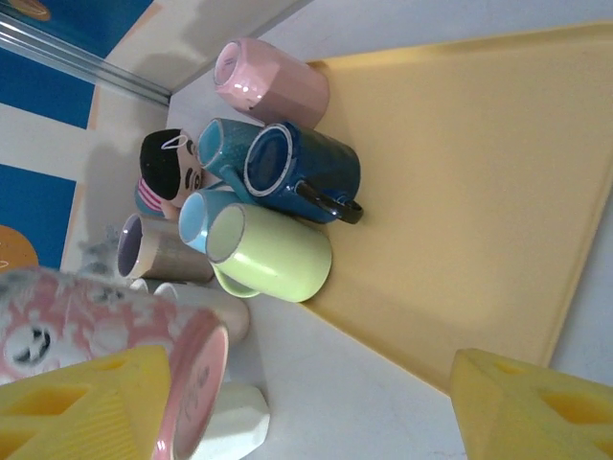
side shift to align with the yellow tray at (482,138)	Right 14 cm.
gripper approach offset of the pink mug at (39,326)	6 cm.
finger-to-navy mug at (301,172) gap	25 cm.
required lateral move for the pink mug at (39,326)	Left.
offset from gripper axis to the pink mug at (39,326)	Left 12 cm; down 4 cm.
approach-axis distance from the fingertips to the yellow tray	23 cm.
